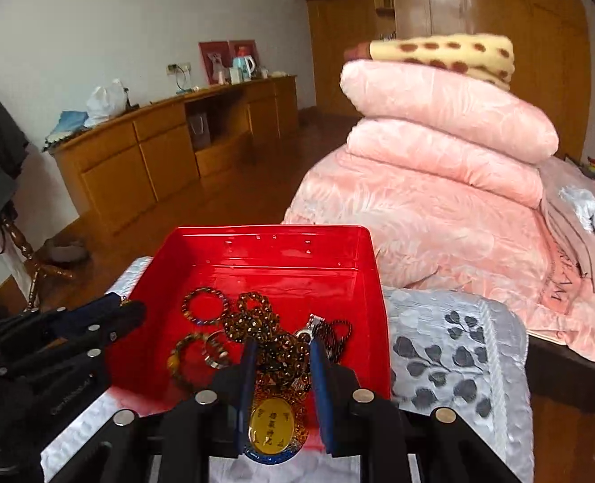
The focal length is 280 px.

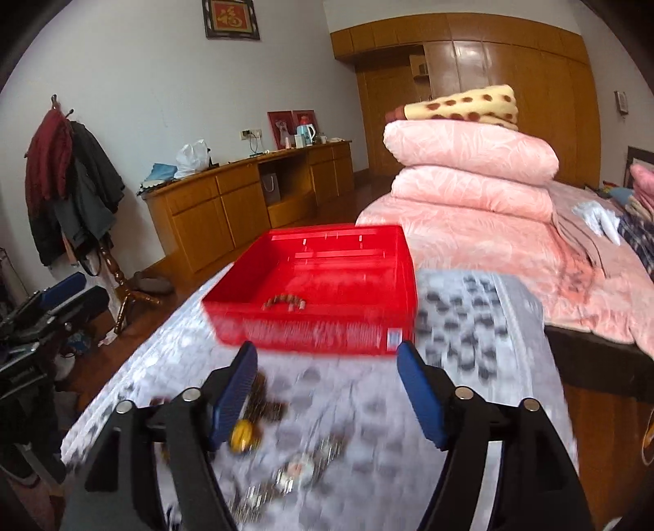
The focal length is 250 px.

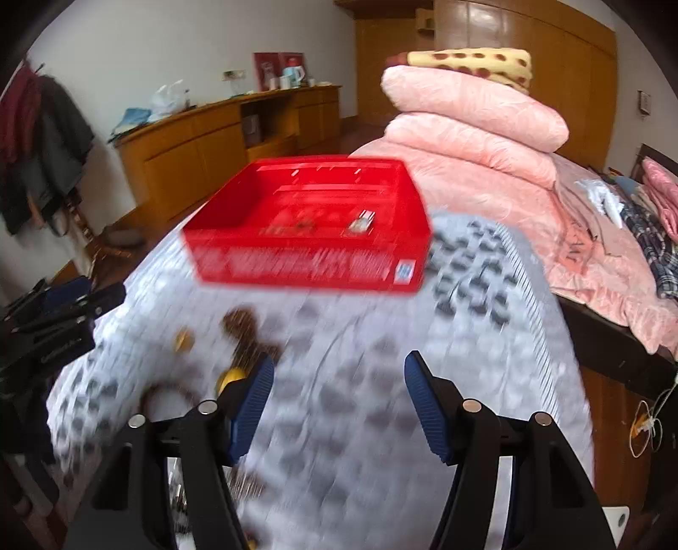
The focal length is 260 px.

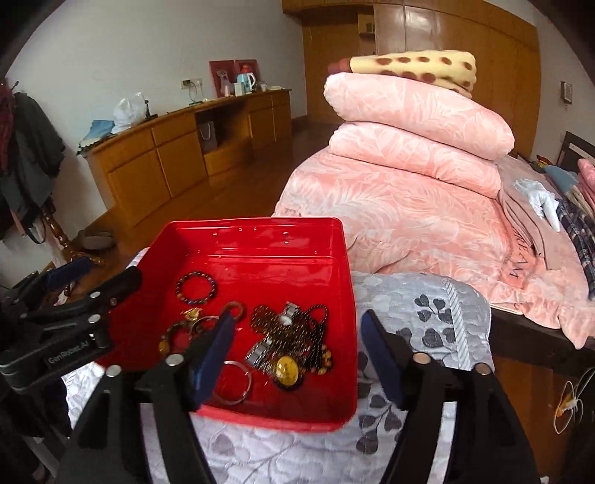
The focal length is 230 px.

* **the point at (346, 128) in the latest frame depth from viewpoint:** 70.0 cm
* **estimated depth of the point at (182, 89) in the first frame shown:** 187.3 cm
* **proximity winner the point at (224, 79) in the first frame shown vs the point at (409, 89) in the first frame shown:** The point at (409, 89) in the first frame shown
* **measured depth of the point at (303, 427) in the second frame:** 20.0 cm
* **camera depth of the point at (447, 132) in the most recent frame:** 49.7 cm
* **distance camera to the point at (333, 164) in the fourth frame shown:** 70.4 cm
